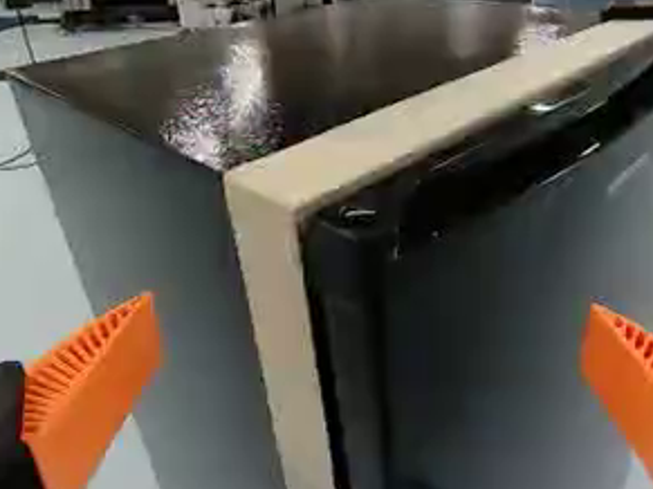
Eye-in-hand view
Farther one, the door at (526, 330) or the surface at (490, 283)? door at (526, 330)
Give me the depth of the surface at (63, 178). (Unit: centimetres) 43.3
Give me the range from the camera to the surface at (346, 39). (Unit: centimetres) 44.6
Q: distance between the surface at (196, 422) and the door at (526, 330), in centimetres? 26.7
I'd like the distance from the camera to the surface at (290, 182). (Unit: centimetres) 21.6
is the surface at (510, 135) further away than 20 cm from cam yes
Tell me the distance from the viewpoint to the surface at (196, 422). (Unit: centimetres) 43.7
